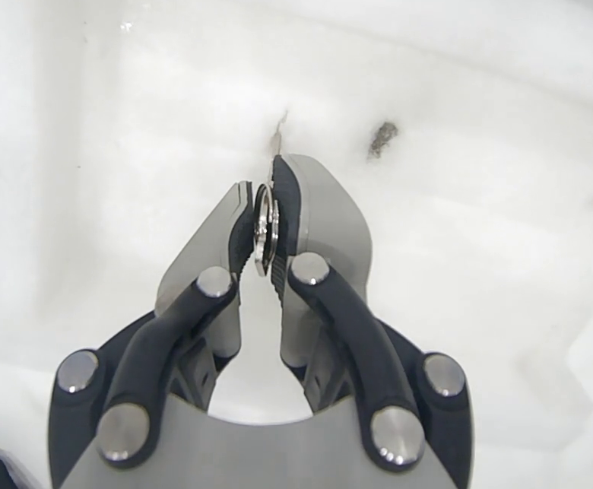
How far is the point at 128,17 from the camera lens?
5.59 inches

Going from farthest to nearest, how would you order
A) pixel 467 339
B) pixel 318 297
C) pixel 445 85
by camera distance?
pixel 467 339 → pixel 445 85 → pixel 318 297

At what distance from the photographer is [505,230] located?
0.586 feet

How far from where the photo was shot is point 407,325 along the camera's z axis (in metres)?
0.194

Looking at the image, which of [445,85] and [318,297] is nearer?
[318,297]

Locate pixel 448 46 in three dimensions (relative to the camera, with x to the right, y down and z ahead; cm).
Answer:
(6.7, -8.6, 14.9)

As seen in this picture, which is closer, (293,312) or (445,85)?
(293,312)

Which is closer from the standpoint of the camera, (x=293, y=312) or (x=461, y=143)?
(x=293, y=312)

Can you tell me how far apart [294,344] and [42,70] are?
0.554ft

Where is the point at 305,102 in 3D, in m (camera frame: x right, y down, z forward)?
(0.003, -0.063, 0.158)

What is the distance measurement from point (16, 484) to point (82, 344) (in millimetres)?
153

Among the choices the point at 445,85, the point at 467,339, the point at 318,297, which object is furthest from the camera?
the point at 467,339

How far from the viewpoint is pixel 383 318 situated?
19.2 centimetres

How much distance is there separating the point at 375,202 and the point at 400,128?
0.036 m

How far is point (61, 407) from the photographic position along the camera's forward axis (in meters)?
0.071

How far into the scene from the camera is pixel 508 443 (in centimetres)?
24.9

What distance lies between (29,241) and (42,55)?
0.098m

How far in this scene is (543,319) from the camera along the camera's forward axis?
194 millimetres

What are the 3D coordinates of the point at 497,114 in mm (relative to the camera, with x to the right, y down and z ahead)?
(91, -58, 160)

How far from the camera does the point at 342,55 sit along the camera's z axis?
0.150 m

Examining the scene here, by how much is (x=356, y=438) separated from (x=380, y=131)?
13.1cm

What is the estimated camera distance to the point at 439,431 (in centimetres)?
6.9

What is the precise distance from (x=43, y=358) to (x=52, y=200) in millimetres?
104
